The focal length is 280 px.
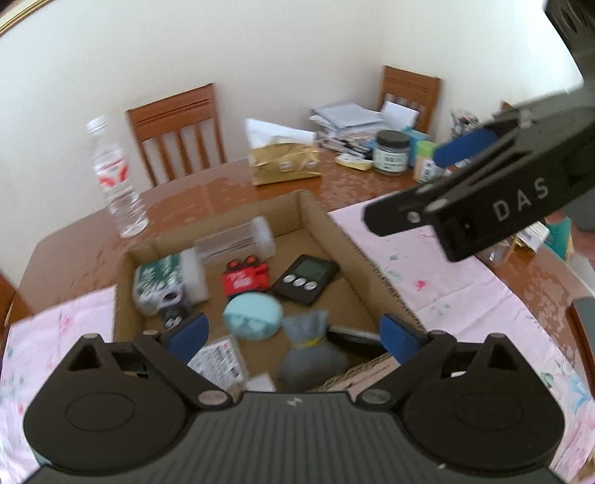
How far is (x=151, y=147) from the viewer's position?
3.282 ft

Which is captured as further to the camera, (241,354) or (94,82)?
(94,82)

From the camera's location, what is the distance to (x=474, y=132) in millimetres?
154

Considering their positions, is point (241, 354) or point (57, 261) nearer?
point (241, 354)

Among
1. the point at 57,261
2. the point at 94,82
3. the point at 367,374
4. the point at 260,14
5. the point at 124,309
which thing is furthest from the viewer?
the point at 260,14

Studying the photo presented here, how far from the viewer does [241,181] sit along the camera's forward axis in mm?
539

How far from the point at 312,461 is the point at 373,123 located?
124.5 centimetres

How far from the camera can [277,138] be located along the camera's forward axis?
1.553ft

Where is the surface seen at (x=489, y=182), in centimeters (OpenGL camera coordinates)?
(5.5, 1.9, -6.2)

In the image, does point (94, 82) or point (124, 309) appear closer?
point (124, 309)

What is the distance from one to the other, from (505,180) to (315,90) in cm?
138.1

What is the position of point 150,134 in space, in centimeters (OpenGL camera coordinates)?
(-59.0, 47.1, -95.2)

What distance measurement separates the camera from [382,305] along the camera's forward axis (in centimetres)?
23.9

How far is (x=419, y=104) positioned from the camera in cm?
108.1

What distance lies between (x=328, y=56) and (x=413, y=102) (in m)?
0.474

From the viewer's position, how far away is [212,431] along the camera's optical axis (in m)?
0.046

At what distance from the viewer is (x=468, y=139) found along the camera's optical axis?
0.526 ft

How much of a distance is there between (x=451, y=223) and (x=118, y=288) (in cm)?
29.9

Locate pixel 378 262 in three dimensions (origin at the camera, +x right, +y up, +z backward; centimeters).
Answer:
(10.8, -1.6, -34.7)

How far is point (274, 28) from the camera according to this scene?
0.938m

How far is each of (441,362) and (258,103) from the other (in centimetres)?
129.8

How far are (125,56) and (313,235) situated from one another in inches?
43.38

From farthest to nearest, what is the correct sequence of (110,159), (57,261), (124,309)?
(57,261)
(110,159)
(124,309)
